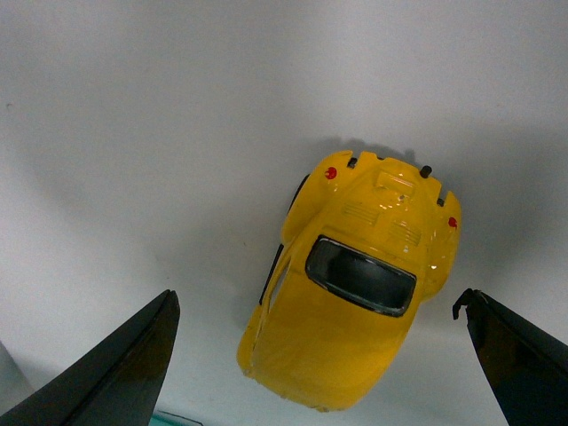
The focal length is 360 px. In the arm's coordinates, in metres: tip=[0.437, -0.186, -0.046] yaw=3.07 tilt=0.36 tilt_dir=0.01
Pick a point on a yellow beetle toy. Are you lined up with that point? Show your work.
Yellow beetle toy: pixel (355, 303)
Spot straight below the gripper: (314, 292)
Gap right in the image: about 0.012 m
Gap up in the image: about 0.010 m (as if seen from straight overhead; perspective puts the point's pixel below the landing spot)
Image right, in the arm's axes = (cos(yaw), sin(yaw)) = (cos(3.07), sin(3.07)) = (-0.997, 0.072)
Image up, in the arm's axes = (-sin(yaw), cos(yaw)) = (-0.072, -0.997)
Move = gap right * image right + gap up * image up = 0.012 * (-0.997, 0.072) + 0.010 * (-0.072, -0.997) = (-0.013, -0.009) m
Goal = tip + move = (0.437, -0.186) + (-0.013, -0.009) = (0.424, -0.195) m
Distance to move = sqrt((-0.013)^2 + (-0.009)^2) = 0.016 m
Lined up (within 0.02 m)? 0.016 < 0.02, so yes
